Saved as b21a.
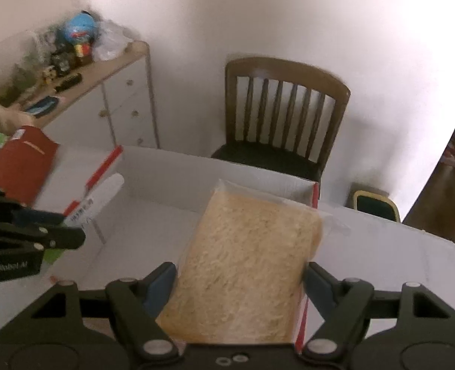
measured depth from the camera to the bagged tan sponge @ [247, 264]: 13.8 cm
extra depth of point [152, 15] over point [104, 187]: 69.3 cm
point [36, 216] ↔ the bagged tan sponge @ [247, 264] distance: 16.8 cm
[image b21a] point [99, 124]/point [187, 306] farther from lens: point [99, 124]
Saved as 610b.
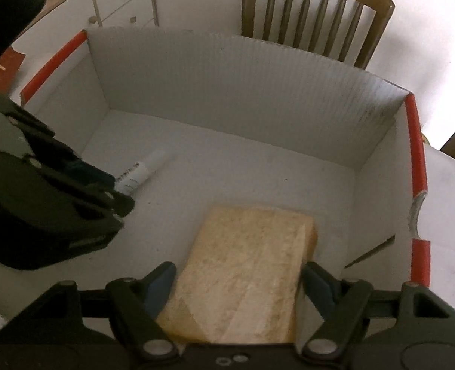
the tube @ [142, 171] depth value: 23.3 cm
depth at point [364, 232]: 19.0 cm
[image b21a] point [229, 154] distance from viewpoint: 109.7 cm
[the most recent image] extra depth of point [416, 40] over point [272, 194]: 43.2 cm
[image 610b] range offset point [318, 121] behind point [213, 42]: 3.0 cm
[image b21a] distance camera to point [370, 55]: 81.2 cm
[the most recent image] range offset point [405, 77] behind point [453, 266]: 60.8 cm
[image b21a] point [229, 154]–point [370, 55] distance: 65.8 cm
